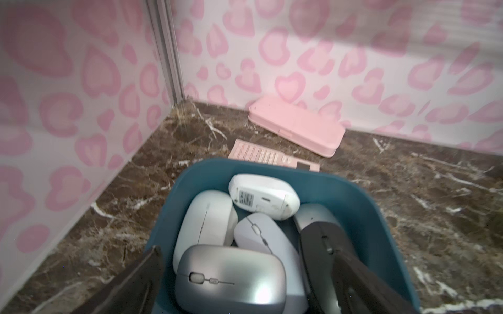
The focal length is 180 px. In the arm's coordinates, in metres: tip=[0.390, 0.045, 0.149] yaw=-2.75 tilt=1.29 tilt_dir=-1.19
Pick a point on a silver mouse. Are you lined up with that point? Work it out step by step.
Silver mouse: at (229, 279)
Spot straight below the gripper: (239, 298)
Gap right in the picture ≈ -0.010 m
Gap up in the picture ≈ 0.013 m
Picture right, in the arm's axes = (cos(yaw), sin(yaw)) = (cos(-2.75), sin(-2.75)) = (-0.924, -0.382)
Picture up, in the arm's axes = (-sin(yaw), cos(yaw)) = (0.382, -0.924)
Move = gap right × picture right + gap up × picture up = -0.010 × (-0.924, -0.382) + 0.013 × (0.382, -0.924) = (0.014, -0.008) m
Target = tip + move = (0.390, 0.045) + (0.014, -0.008) = (0.404, 0.037) m
Distance to move = √(0.014² + (-0.008)²) = 0.016 m
Lined up (within 0.02 m)? 0.016 < 0.02, so yes
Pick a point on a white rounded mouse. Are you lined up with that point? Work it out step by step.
White rounded mouse: at (264, 194)
Spot straight below the gripper: (239, 298)
Gap right in the picture ≈ 0.029 m
Gap up in the picture ≈ 0.102 m
Picture right, in the arm's axes = (cos(yaw), sin(yaw)) = (cos(-2.75), sin(-2.75)) = (-0.924, -0.382)
Picture up, in the arm's axes = (-sin(yaw), cos(yaw)) = (0.382, -0.924)
Move = gap right × picture right + gap up × picture up = 0.029 × (-0.924, -0.382) + 0.102 × (0.382, -0.924) = (0.012, -0.105) m
Target = tip + move = (0.390, 0.045) + (0.012, -0.105) = (0.402, -0.060) m
Distance to move = √(0.012² + (-0.105)²) = 0.106 m
Lined up (within 0.02 m)? 0.106 ≥ 0.02, so no
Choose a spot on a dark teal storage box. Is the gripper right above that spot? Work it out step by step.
Dark teal storage box: at (325, 189)
Spot straight below the gripper: (239, 298)
Gap right in the picture ≈ 0.121 m
Gap up in the picture ≈ 0.121 m
Picture right, in the arm's axes = (cos(yaw), sin(yaw)) = (cos(-2.75), sin(-2.75)) = (-0.924, -0.382)
Picture up, in the arm's axes = (-sin(yaw), cos(yaw)) = (0.382, -0.924)
Move = gap right × picture right + gap up × picture up = 0.121 × (-0.924, -0.382) + 0.121 × (0.382, -0.924) = (-0.066, -0.158) m
Target = tip + move = (0.390, 0.045) + (-0.066, -0.158) = (0.324, -0.113) m
Distance to move = √((-0.066)² + (-0.158)²) = 0.171 m
Lined up (within 0.02 m)? 0.171 ≥ 0.02, so no
